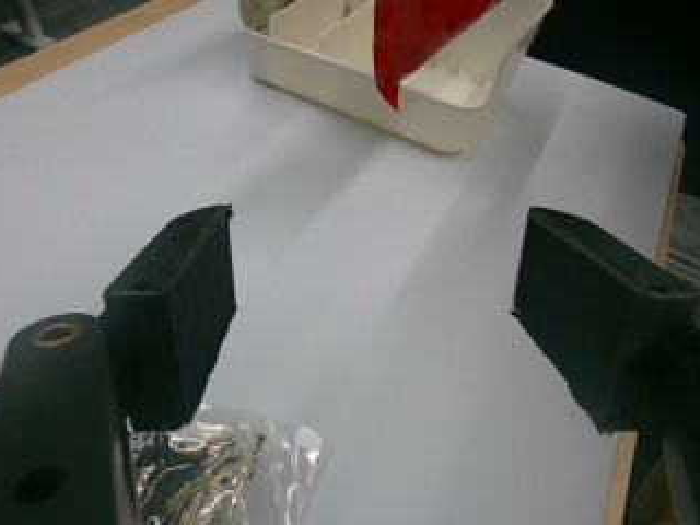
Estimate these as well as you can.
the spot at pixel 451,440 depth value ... 10 in
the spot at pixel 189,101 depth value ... 16 in
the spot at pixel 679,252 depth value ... 51 in
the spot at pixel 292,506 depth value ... 8 in
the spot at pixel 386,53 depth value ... 10 in
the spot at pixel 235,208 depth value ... 13 in
